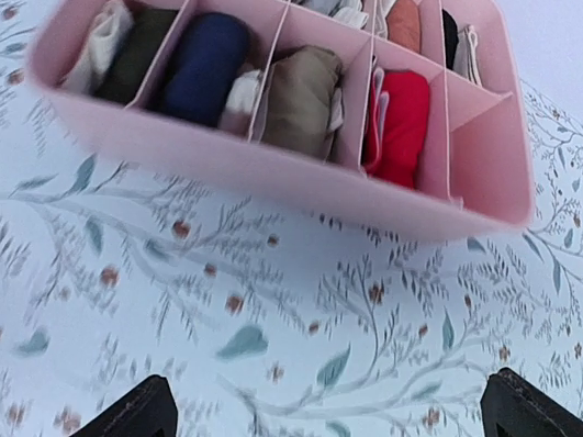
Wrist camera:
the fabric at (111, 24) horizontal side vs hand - Left.
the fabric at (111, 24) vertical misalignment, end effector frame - Up by 107 millimetres.
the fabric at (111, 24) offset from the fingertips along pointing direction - 137 millimetres.
